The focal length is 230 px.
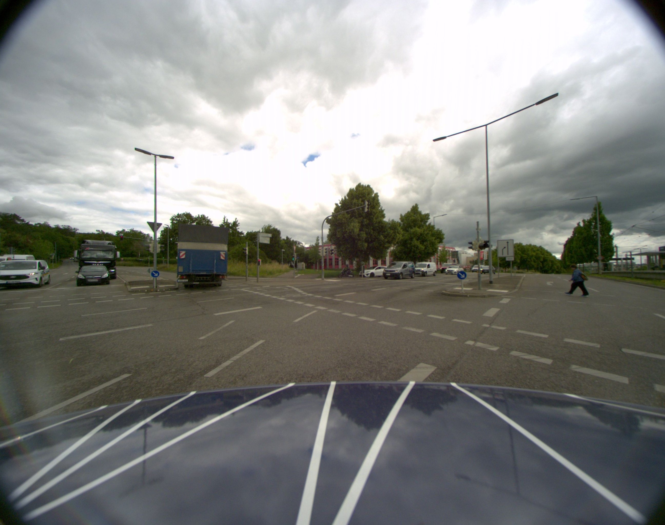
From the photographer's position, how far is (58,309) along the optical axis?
8.72 metres

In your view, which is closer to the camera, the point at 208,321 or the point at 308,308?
the point at 208,321

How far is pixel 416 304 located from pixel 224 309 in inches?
290

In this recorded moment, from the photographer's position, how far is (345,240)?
3101 centimetres

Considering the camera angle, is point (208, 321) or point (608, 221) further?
point (608, 221)

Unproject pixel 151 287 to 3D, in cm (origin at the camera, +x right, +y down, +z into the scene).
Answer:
(-1237, 152, 1585)

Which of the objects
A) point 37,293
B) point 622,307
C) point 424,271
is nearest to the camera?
point 622,307

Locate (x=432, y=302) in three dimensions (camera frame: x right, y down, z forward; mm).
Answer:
(4138, 1550, 9800)

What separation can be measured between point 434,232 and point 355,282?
28170mm

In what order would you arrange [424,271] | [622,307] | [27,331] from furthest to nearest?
[424,271] → [622,307] → [27,331]

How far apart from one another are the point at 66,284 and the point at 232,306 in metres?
19.9

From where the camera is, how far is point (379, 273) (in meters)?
28.2

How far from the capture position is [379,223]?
3104 centimetres

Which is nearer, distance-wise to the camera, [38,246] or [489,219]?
[489,219]

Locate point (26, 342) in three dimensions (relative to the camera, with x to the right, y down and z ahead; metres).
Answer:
(-6.82, 1.71, 5.18)

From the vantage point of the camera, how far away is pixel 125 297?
11.9 meters

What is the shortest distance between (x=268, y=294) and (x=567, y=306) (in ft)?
42.4

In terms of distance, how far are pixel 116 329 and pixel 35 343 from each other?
132 centimetres

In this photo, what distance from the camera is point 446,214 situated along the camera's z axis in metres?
45.3

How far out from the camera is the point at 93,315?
25.4 feet

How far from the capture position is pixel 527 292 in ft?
43.9

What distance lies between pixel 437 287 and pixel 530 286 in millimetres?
6682

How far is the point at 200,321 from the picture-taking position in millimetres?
6853
